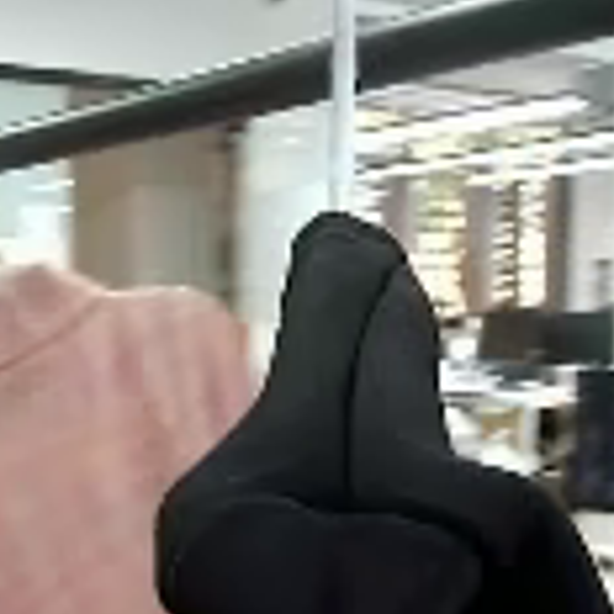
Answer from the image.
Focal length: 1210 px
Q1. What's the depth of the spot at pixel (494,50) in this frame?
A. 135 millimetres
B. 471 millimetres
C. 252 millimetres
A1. B

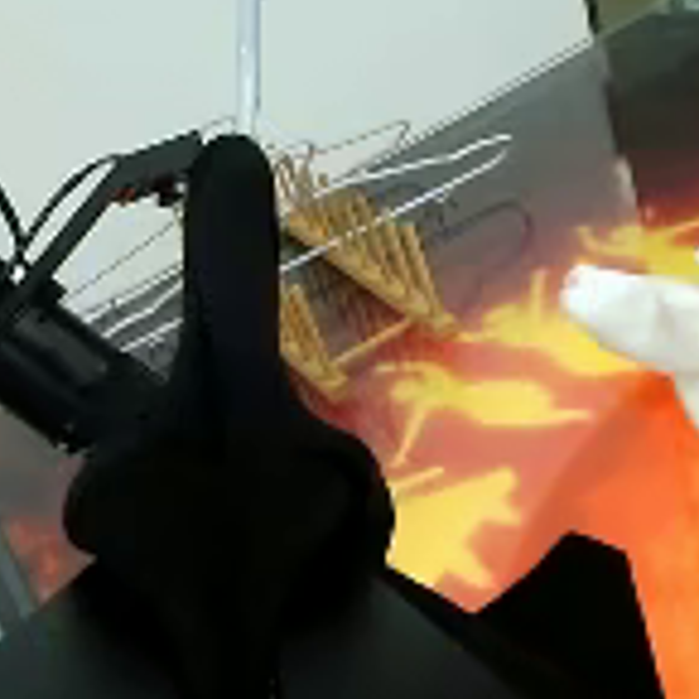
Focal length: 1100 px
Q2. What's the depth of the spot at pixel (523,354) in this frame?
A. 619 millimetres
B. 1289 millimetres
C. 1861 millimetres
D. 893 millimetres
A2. D

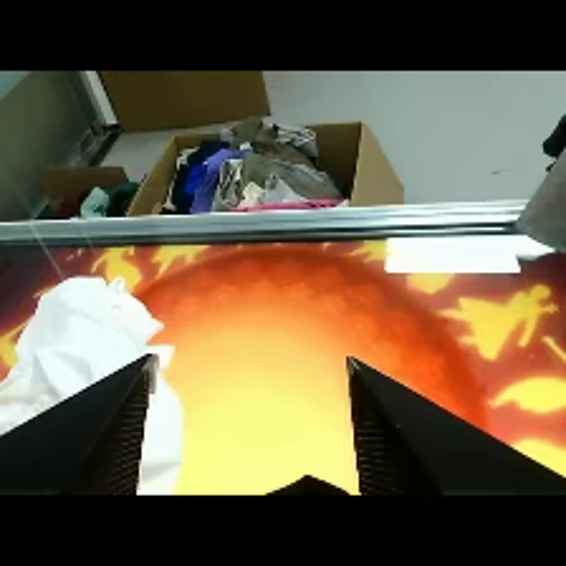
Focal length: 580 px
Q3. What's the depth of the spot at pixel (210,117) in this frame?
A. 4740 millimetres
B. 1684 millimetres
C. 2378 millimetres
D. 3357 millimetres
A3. C

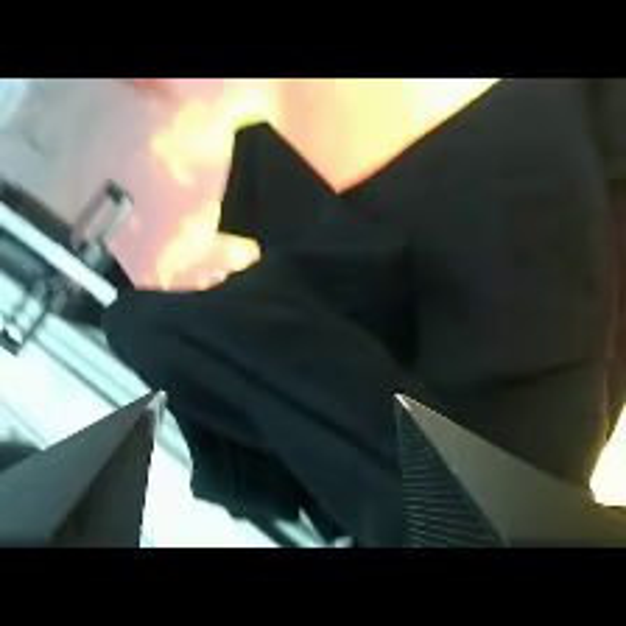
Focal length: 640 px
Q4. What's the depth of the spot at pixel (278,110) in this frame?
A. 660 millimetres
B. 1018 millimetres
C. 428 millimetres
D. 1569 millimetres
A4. A

